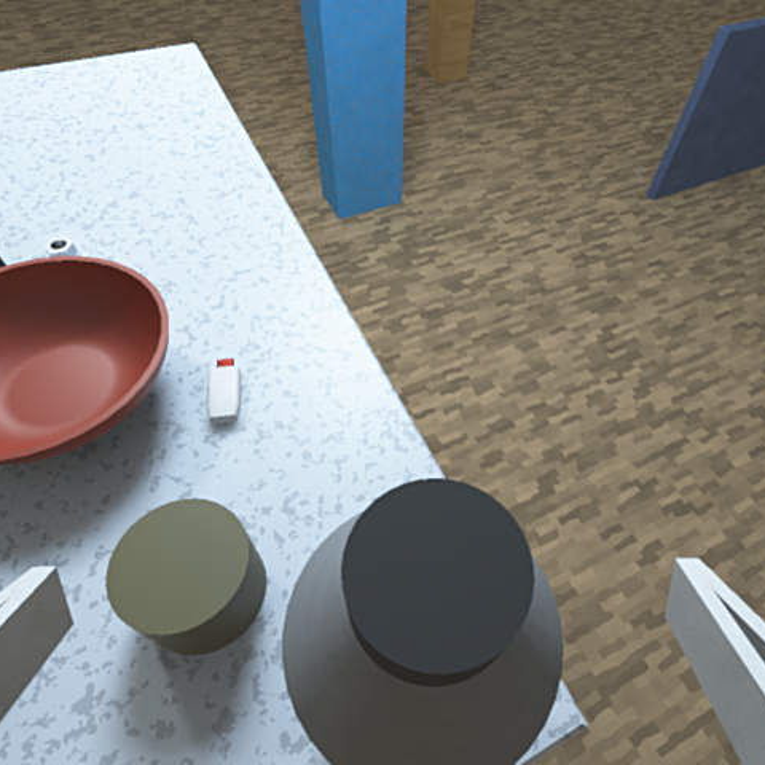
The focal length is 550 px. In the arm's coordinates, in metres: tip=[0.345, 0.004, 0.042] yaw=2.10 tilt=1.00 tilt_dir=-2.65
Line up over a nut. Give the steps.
Nut: at (61, 247)
Spot straight below the gripper: (369, 599)
Error right in the picture ≈ -0.188 m
Error up in the picture ≈ 0.223 m
Picture right, in the arm's axes = (cos(yaw), sin(yaw)) = (cos(2.10), sin(2.10)) = (-0.505, 0.863)
Picture up, in the arm's axes = (-sin(yaw), cos(yaw)) = (-0.863, -0.505)
Move = error right · picture right + error up · picture up = -0.188 · (-0.505, 0.863) + 0.223 · (-0.863, -0.505) = (-0.098, -0.275) m
New position = tip + move = (0.345, 0.004) + (-0.098, -0.275) = (0.247, -0.271) m
Distance to move = √((-0.098)² + (-0.275)²) = 0.292 m
Lined up before the move (within 0.02 m)? 0.292 ≥ 0.02, so no
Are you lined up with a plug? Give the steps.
Plug: at (223, 392)
Spot straight below the gripper: (369, 599)
Error right in the picture ≈ -0.077 m
Error up in the picture ≈ 0.122 m
Picture right, in the arm's axes = (cos(yaw), sin(yaw)) = (cos(2.10), sin(2.10)) = (-0.505, 0.863)
Picture up, in the arm's axes = (-sin(yaw), cos(yaw)) = (-0.863, -0.505)
Move = error right · picture right + error up · picture up = -0.077 · (-0.505, 0.863) + 0.122 · (-0.863, -0.505) = (-0.066, -0.128) m
New position = tip + move = (0.345, 0.004) + (-0.066, -0.128) = (0.279, -0.124) m
Distance to move = √((-0.066)² + (-0.128)²) = 0.144 m
Lined up (within 0.02 m)? 0.144 ≥ 0.02, so no
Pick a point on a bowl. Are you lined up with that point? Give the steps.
Bowl: at (35, 359)
Spot straight below the gripper: (369, 599)
Error right in the picture ≈ -0.169 m
Error up in the picture ≈ 0.141 m
Picture right, in the arm's axes = (cos(yaw), sin(yaw)) = (cos(2.10), sin(2.10)) = (-0.505, 0.863)
Picture up, in the arm's axes = (-sin(yaw), cos(yaw)) = (-0.863, -0.505)
Move = error right · picture right + error up · picture up = -0.169 · (-0.505, 0.863) + 0.141 · (-0.863, -0.505) = (-0.036, -0.217) m
New position = tip + move = (0.345, 0.004) + (-0.036, -0.217) = (0.309, -0.213) m
Distance to move = √((-0.036)² + (-0.217)²) = 0.220 m
Lined up (within 0.02 m)? 0.220 ≥ 0.02, so no
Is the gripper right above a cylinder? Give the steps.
Cylinder: at (187, 577)
Spot straight below the gripper: (369, 599)
Error right in the picture ≈ -0.064 m
Error up in the picture ≈ 0.029 m
Picture right, in the arm's axes = (cos(yaw), sin(yaw)) = (cos(2.10), sin(2.10)) = (-0.505, 0.863)
Picture up, in the arm's axes = (-sin(yaw), cos(yaw)) = (-0.863, -0.505)
Move = error right · picture right + error up · picture up = -0.064 · (-0.505, 0.863) + 0.029 · (-0.863, -0.505) = (0.007, -0.070) m
New position = tip + move = (0.345, 0.004) + (0.007, -0.070) = (0.352, -0.066) m
Distance to move = √(0.007² + (-0.070)²) = 0.070 m
Lined up (within 0.02 m)? 0.070 ≥ 0.02, so no
